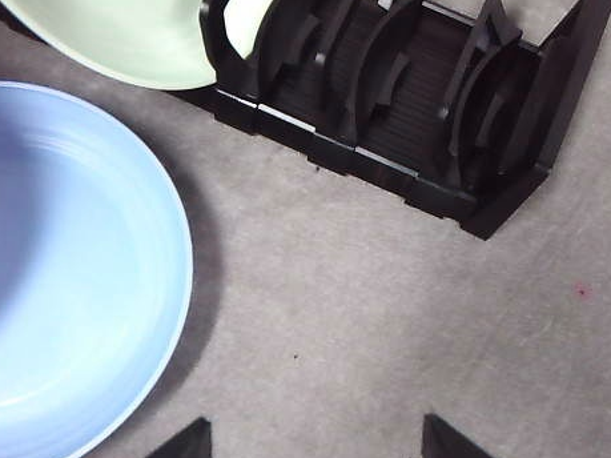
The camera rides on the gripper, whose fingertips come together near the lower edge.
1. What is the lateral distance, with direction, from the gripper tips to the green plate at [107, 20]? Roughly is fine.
left 0.10m
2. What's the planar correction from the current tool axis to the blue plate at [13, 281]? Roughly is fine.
left 0.15m / down 0.03m
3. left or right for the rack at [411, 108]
right
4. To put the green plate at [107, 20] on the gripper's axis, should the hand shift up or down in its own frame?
up
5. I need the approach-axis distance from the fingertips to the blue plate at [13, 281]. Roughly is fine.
0.17m
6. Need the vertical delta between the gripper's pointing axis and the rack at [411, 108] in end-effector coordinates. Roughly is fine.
up 0.05m
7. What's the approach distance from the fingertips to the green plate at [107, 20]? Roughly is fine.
0.21m
